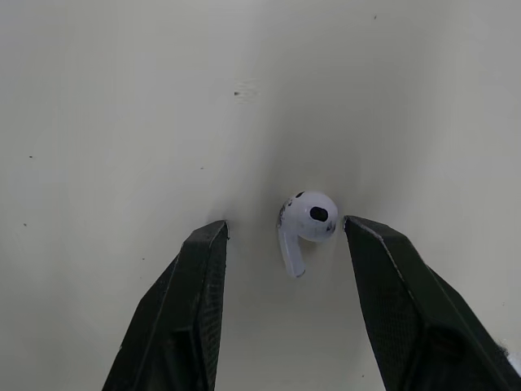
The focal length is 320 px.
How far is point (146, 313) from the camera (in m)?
0.064
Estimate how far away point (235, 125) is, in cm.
9.6
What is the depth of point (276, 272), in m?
0.106
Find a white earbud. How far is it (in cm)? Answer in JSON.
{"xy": [305, 221], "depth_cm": 9.6}
